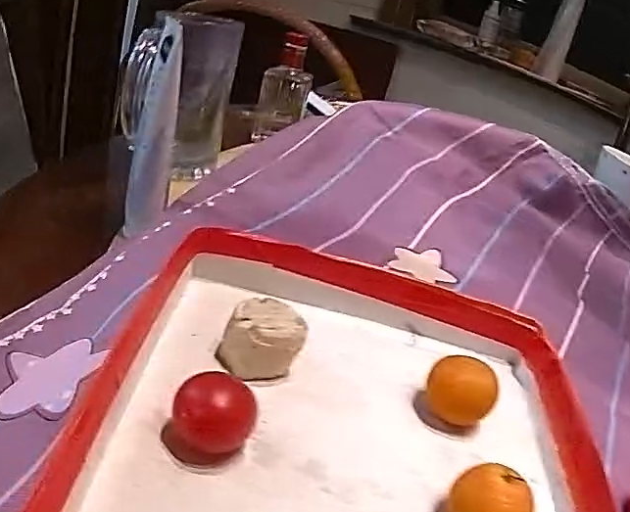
So how far away from us is the spot at (509, 287) in this picture? Round it. Answer: about 42 cm
Give the depth of the red-rimmed white tray @ (583, 450) relative to the camera. Round it. Answer: about 24 cm
What is the distance between the camera and the spot at (452, 77)? Round it. Answer: about 165 cm
Identify the one closer to the camera: the spot at (214, 51) or the spot at (609, 346). Answer: the spot at (609, 346)
Is the spot at (307, 351) or is the spot at (435, 140) the farther one from the camera? Answer: the spot at (435, 140)
